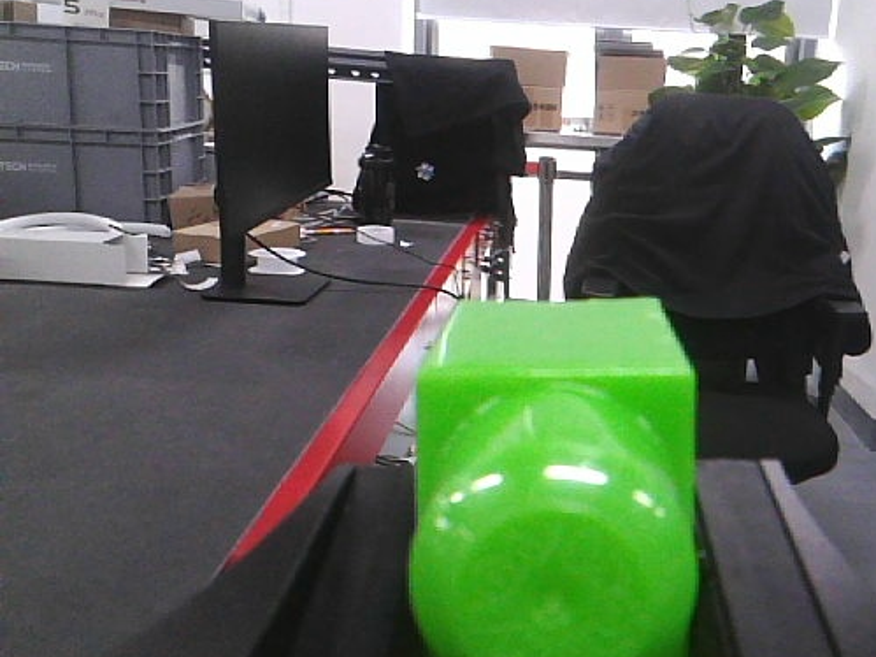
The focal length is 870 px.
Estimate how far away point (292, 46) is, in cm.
146.1
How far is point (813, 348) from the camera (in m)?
2.01
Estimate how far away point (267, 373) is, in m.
1.11
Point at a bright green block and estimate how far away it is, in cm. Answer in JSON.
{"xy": [555, 566], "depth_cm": 8.0}
